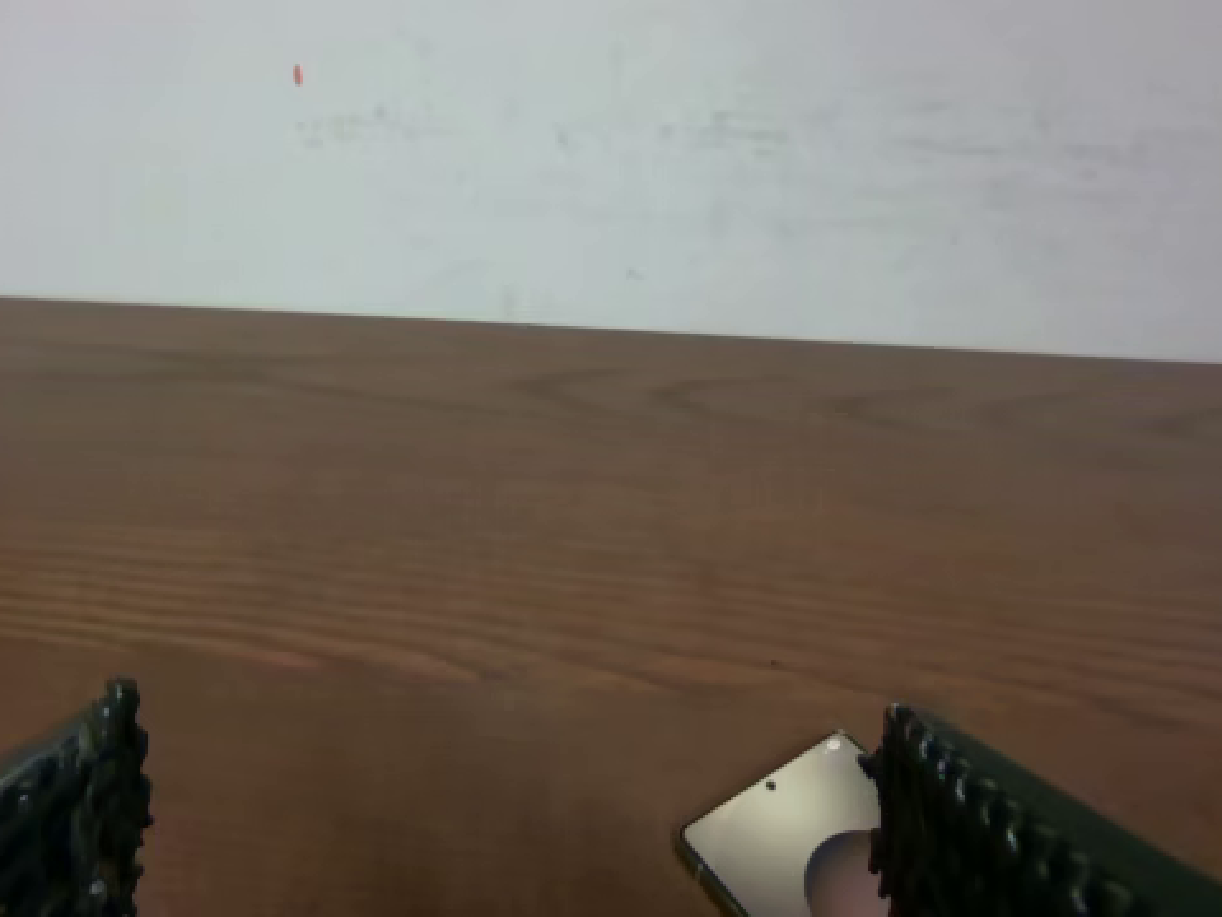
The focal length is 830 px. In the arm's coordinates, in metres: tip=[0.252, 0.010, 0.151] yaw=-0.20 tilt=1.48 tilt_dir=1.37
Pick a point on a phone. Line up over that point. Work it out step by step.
Phone: pixel (772, 852)
Where the gripper would land: below the picture
Gap right in the picture ≈ 0.081 m
Gap up in the picture ≈ 0.091 m
Picture right, in the arm's axes = (cos(yaw), sin(yaw)) = (cos(-0.20), sin(-0.20)) = (0.980, -0.199)
Picture up, in the arm's axes = (-sin(yaw), cos(yaw)) = (0.199, 0.980)
Move = gap right * picture right + gap up * picture up = 0.081 * (0.980, -0.199) + 0.091 * (0.199, 0.980) = (0.097, 0.073) m
Goal = tip + move = (0.252, 0.010) + (0.097, 0.073) = (0.349, 0.083) m
Length of the move = sqrt(0.097^2 + 0.073^2) = 0.121 m
Lined up before moving (within 0.02 m)? 0.121 >= 0.02, so no
